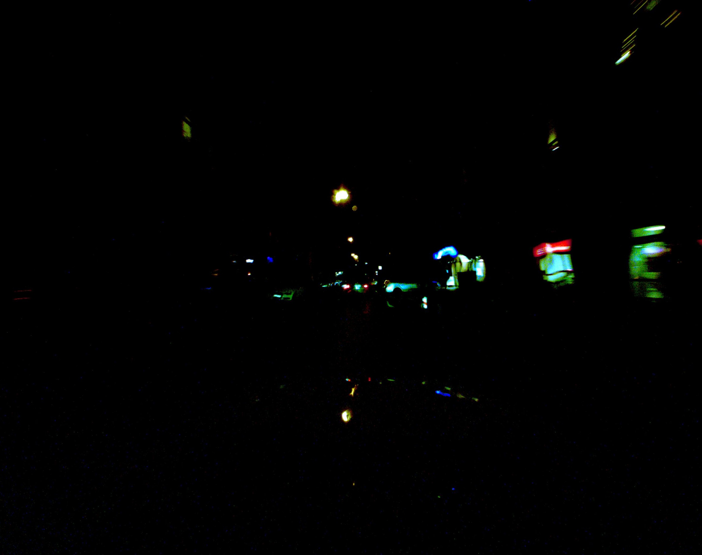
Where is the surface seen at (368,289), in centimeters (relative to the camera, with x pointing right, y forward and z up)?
(97, 2103, -109)

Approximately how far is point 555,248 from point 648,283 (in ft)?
14.1

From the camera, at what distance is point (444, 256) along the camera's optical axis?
32.7m

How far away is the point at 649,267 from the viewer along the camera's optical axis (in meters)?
10.0

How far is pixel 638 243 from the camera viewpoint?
33.2ft

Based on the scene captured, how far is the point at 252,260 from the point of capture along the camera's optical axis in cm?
2132

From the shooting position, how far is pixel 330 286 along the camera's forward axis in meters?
41.2

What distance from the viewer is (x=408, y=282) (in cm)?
2166

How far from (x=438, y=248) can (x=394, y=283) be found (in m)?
23.0

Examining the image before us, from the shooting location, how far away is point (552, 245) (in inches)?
571

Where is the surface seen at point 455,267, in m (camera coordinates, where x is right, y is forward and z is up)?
(10.18, 26.80, 0.84)

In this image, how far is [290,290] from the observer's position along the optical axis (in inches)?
703

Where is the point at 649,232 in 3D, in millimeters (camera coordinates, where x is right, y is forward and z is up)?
(10895, 9735, 1607)

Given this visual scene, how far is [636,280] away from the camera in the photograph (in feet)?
33.5
